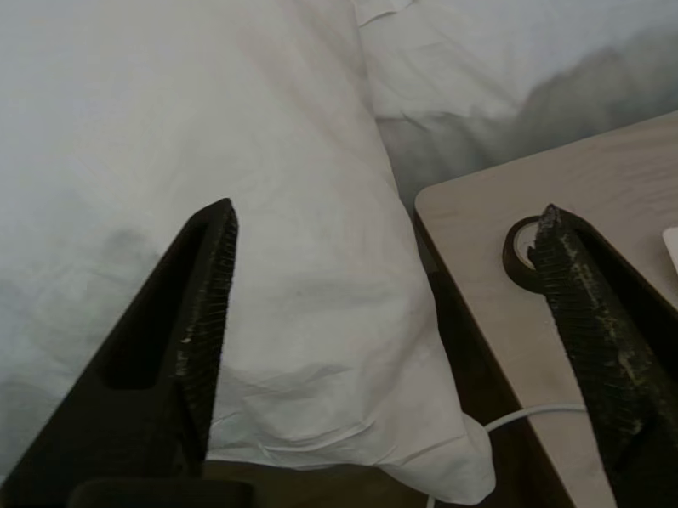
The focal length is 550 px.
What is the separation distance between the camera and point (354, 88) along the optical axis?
1.212 feet

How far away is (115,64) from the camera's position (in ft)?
1.11

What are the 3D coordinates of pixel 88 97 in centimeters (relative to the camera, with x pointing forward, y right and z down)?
(33.2, -15.2, -9.5)

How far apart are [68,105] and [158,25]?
0.08m

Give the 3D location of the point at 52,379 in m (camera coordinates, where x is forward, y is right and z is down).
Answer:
(0.331, -0.172, 0.075)

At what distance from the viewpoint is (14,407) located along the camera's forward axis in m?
0.34

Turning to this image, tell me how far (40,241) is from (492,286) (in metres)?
0.29

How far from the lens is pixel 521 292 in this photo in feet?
1.26

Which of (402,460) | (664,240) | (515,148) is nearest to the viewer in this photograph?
(402,460)

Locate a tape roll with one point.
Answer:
(520, 251)

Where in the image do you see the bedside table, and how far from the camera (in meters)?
[618, 192], 0.431 meters

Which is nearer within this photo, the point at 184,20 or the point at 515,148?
the point at 184,20

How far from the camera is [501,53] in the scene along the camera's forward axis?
1.508ft

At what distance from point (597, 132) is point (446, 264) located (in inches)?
9.01

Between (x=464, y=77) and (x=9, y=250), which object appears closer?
(x=9, y=250)

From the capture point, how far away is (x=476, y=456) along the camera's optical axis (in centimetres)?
30.7

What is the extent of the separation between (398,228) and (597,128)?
0.935 ft

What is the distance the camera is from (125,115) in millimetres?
321

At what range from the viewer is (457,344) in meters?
0.40
